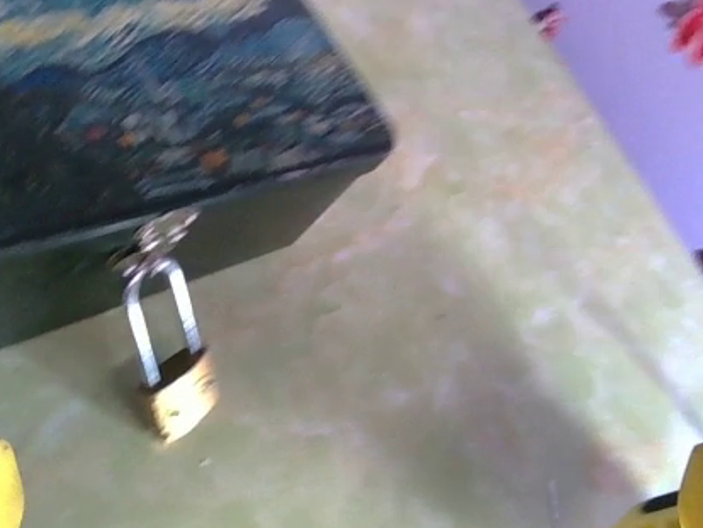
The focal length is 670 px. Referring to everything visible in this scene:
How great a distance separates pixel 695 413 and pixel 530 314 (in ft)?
0.520

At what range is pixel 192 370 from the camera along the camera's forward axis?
0.251 meters

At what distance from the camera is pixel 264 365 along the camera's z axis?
301 mm

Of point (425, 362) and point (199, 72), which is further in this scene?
point (425, 362)

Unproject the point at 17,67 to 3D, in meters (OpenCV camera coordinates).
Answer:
(-0.103, -0.061, 0.199)

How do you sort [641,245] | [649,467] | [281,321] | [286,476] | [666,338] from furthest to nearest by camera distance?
[641,245] > [666,338] > [649,467] > [281,321] > [286,476]

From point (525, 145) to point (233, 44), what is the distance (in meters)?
0.334

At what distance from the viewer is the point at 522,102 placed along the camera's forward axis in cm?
57.0

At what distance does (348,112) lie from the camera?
0.920ft

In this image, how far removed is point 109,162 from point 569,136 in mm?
478

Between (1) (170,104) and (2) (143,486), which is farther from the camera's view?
(2) (143,486)

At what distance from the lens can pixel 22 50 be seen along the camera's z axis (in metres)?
0.203

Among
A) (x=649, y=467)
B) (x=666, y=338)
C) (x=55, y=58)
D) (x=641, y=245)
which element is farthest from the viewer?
(x=641, y=245)

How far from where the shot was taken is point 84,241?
19.0 cm

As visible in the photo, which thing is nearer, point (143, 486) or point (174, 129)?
point (174, 129)

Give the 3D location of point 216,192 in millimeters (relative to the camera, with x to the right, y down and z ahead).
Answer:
(-45, -24, 220)

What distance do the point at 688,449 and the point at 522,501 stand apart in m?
0.174

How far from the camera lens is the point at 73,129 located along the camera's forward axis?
0.200m

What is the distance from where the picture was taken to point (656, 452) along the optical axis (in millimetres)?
433

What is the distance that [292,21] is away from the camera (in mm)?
290

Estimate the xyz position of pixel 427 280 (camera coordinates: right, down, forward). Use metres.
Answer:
(0.044, 0.009, 0.389)

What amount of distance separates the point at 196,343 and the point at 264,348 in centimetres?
5.3
